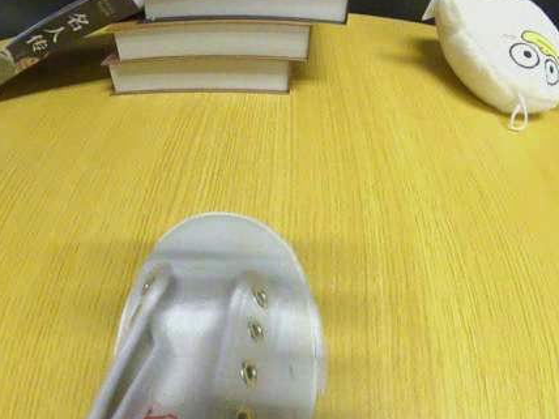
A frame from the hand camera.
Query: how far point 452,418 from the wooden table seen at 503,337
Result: Straight line: 6.6 cm.
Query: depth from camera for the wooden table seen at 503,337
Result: Depth: 21.0 cm.
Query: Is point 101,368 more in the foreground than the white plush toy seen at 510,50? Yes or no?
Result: yes
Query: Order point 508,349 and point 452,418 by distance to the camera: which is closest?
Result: The closer one is point 452,418.
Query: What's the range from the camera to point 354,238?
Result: Roughly 26.2 cm from the viewpoint.
